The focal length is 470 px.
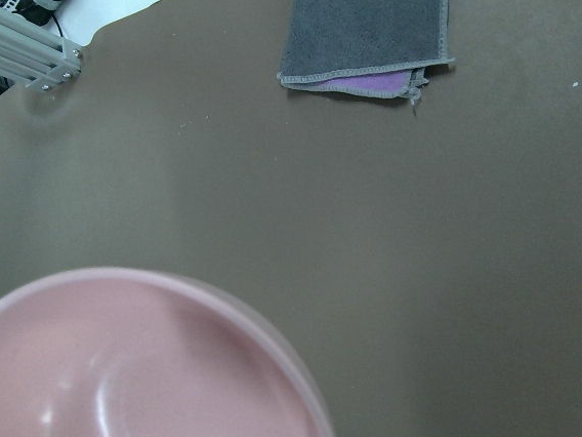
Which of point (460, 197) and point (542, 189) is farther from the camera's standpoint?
point (460, 197)

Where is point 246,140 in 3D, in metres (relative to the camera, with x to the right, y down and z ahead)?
(-0.039, -0.068, 0.412)

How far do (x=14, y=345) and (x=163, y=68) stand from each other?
34.0 centimetres

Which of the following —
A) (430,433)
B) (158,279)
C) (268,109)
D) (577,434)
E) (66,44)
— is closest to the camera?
(158,279)

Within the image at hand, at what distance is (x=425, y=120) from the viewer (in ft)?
1.128

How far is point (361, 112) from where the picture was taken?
367 mm

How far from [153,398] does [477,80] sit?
28.7cm

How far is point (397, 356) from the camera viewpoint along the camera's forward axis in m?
0.338

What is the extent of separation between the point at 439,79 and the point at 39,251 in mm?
441

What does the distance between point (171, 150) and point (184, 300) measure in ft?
0.944

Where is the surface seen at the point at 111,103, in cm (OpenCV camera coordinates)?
(-18.5, -11.9, 48.9)

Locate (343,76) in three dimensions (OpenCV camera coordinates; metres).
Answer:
(0.041, -0.111, 0.368)

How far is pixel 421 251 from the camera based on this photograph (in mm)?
337

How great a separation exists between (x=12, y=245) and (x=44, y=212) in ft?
0.202

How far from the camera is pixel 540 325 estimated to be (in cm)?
29.9

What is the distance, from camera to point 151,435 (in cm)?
19.7

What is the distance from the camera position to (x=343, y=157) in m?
0.370

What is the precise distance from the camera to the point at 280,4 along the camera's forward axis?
1.338ft

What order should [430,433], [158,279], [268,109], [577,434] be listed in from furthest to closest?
[268,109], [430,433], [577,434], [158,279]

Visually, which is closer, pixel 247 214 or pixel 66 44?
pixel 247 214

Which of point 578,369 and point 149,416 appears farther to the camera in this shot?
point 578,369

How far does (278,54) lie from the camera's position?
15.93 inches

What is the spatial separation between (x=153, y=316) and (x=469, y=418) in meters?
0.231
